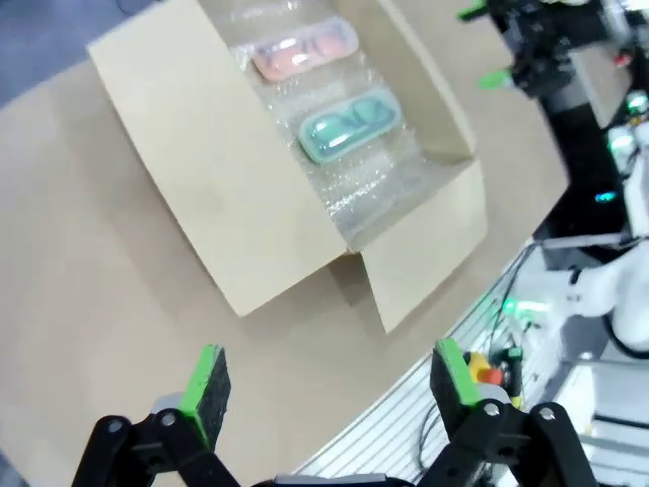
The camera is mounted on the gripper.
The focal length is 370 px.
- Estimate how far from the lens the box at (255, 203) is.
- 34.9 centimetres
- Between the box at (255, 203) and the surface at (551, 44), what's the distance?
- 34.6 centimetres
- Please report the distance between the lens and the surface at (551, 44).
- 28.1 centimetres
